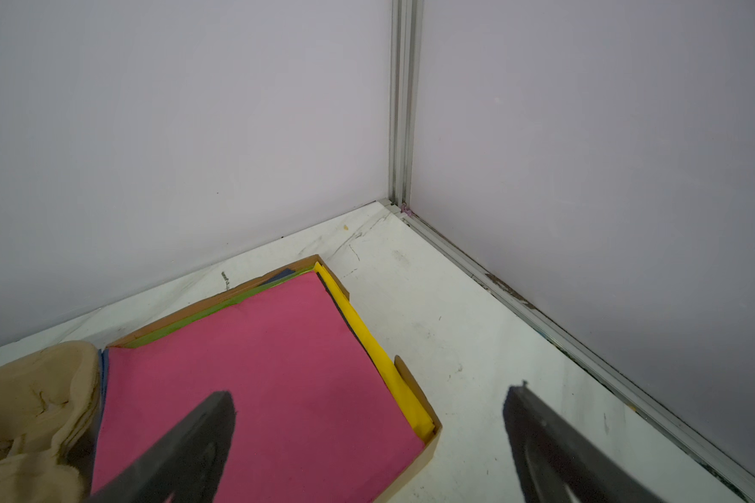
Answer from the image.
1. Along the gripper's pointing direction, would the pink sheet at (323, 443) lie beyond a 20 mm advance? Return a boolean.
True
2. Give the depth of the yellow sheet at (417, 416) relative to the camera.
~215 mm
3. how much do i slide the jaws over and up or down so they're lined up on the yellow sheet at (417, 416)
38 mm to the right; 117 mm down
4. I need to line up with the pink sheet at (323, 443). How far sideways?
30 mm to the left
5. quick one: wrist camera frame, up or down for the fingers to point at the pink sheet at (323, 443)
Down
